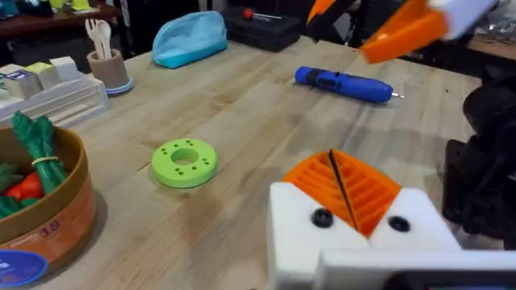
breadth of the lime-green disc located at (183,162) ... 0.086 m
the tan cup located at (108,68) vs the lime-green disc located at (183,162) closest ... the lime-green disc
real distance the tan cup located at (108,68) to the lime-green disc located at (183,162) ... 0.256 m
